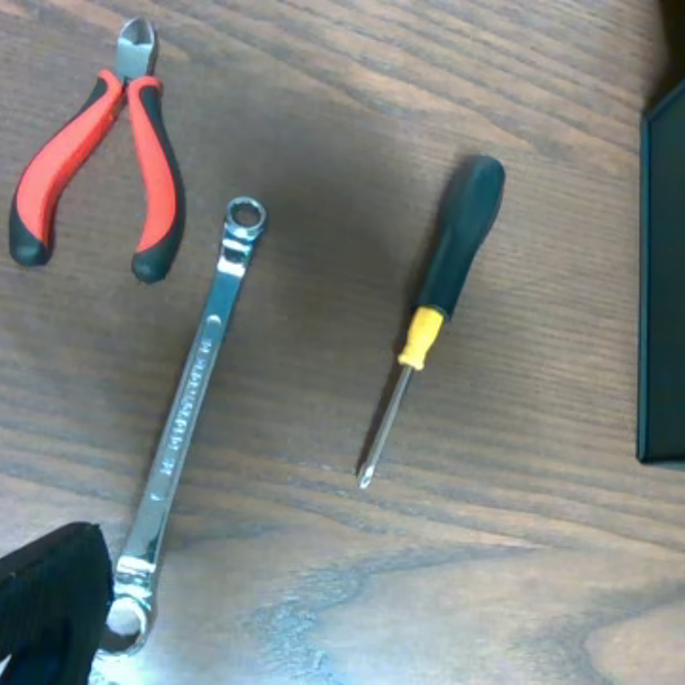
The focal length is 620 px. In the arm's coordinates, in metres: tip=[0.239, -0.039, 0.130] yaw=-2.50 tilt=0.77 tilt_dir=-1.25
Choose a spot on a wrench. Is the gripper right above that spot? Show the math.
Wrench: pixel (136, 573)
Where the gripper would land: (293, 533)
Error right in the picture: about -0.052 m
Error up in the picture: about -0.013 m
Picture right, in the arm's axes = (cos(yaw), sin(yaw)) = (cos(-2.50), sin(-2.50)) = (-0.801, -0.598)
Picture up, in the arm's axes = (-sin(yaw), cos(yaw)) = (0.598, -0.801)
Move = error right * picture right + error up * picture up = -0.052 * (-0.801, -0.598) + (-0.013) * (0.598, -0.801) = (0.034, 0.042) m
Goal = tip + move = (0.239, -0.039) + (0.034, 0.042) = (0.273, 0.003) m
Distance to move = sqrt(0.034^2 + 0.042^2) = 0.054 m
Lined up (within 0.02 m)? 0.054 >= 0.02, so no
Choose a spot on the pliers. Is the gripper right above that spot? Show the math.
Pliers: pixel (52, 170)
Where the gripper would land: (293, 533)
Error right in the picture: about -0.096 m
Error up in the picture: about 0.125 m
Picture right, in the arm's axes = (cos(yaw), sin(yaw)) = (cos(-2.50), sin(-2.50)) = (-0.801, -0.598)
Picture up, in the arm's axes = (-sin(yaw), cos(yaw)) = (0.598, -0.801)
Move = error right * picture right + error up * picture up = -0.096 * (-0.801, -0.598) + 0.125 * (0.598, -0.801) = (0.152, -0.043) m
Goal = tip + move = (0.239, -0.039) + (0.152, -0.043) = (0.391, -0.082) m
Distance to move = sqrt(0.152^2 + (-0.043)^2) = 0.158 m
Lined up (within 0.02 m)? 0.158 >= 0.02, so no
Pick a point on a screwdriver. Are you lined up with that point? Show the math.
Screwdriver: pixel (474, 189)
Where the gripper would land: (293, 533)
Error right in the picture: about 0.065 m
Error up in the picture: about 0.140 m
Picture right, in the arm's axes = (cos(yaw), sin(yaw)) = (cos(-2.50), sin(-2.50)) = (-0.801, -0.598)
Picture up, in the arm's axes = (-sin(yaw), cos(yaw)) = (0.598, -0.801)
Move = error right * picture right + error up * picture up = 0.065 * (-0.801, -0.598) + 0.140 * (0.598, -0.801) = (0.032, -0.151) m
Goal = tip + move = (0.239, -0.039) + (0.032, -0.151) = (0.271, -0.190) m
Distance to move = sqrt(0.032^2 + (-0.151)^2) = 0.154 m
Lined up (within 0.02 m)? 0.154 >= 0.02, so no
